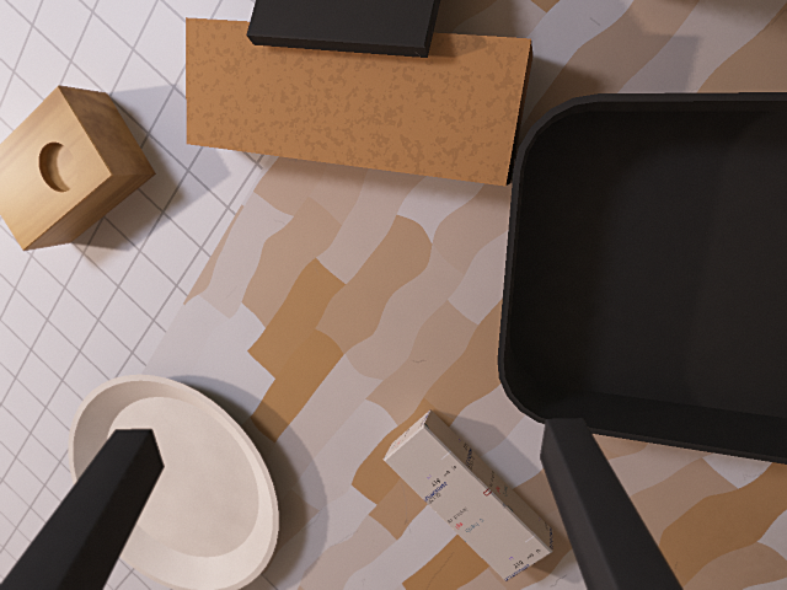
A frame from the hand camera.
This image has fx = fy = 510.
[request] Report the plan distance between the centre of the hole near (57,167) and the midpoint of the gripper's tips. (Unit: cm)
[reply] 18.4 centimeters.
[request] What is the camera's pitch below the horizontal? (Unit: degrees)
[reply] 68°.
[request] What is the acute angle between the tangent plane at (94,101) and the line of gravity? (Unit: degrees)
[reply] 0°.
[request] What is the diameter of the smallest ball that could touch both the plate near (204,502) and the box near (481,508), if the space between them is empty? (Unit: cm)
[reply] 6.3 centimeters.
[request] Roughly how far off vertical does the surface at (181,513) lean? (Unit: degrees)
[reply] 90°.
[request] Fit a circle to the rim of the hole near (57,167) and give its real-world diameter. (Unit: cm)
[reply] 2.2 centimeters.
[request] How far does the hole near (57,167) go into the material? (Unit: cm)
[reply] 0.4 centimeters.
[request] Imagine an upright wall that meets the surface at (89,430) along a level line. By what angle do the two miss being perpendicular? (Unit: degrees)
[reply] 35°.
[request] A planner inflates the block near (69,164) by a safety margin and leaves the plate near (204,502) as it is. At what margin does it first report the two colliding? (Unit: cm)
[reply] 7.4 centimeters.
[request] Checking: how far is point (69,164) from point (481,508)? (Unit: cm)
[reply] 23.9 centimeters.
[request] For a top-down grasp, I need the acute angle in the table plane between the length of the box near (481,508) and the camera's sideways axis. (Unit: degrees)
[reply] 42°.
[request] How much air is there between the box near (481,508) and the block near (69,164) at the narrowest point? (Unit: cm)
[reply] 17.1 centimeters.
